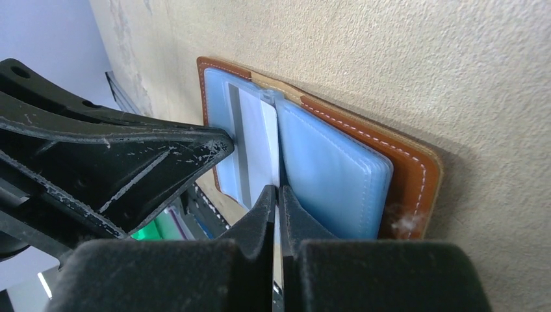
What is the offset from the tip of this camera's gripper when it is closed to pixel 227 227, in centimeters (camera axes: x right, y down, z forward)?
(-5.2, 5.1, 13.3)

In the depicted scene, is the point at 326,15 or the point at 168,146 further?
the point at 168,146

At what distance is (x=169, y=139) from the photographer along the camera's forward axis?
0.500ft

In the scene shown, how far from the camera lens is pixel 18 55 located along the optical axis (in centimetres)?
47.7

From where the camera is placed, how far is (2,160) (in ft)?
0.400

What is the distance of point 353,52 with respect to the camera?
0.091 metres

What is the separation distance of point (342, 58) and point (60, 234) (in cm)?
15.7

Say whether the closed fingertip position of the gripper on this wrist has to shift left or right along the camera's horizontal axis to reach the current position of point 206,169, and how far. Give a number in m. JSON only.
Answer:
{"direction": "left", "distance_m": 0.044}

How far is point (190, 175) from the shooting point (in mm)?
169

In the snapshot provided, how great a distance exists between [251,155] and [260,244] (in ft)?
0.318

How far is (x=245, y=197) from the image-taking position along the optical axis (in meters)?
0.194

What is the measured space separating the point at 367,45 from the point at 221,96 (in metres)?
0.101

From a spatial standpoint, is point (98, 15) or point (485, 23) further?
point (98, 15)

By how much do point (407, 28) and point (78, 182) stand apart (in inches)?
6.40

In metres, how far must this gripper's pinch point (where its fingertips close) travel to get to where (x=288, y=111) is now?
0.047

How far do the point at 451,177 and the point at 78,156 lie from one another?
16.4 centimetres

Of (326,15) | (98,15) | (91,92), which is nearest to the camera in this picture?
(326,15)

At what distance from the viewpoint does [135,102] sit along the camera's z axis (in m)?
0.461

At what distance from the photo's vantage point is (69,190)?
140 mm

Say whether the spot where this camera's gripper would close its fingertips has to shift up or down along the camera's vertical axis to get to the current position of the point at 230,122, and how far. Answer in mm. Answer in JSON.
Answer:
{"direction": "up", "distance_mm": 38}

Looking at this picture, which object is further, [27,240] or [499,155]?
[27,240]

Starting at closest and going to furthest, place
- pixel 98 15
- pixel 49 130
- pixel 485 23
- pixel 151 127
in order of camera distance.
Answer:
pixel 485 23
pixel 49 130
pixel 151 127
pixel 98 15

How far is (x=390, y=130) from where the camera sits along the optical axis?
90 millimetres

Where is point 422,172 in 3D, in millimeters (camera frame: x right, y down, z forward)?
(40, 3, 80)

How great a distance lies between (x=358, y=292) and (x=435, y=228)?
0.073 meters

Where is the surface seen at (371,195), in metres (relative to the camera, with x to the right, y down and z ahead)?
(0.029, 0.011, 0.089)

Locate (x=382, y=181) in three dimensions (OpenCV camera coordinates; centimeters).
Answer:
(3.1, 0.6, 8.6)
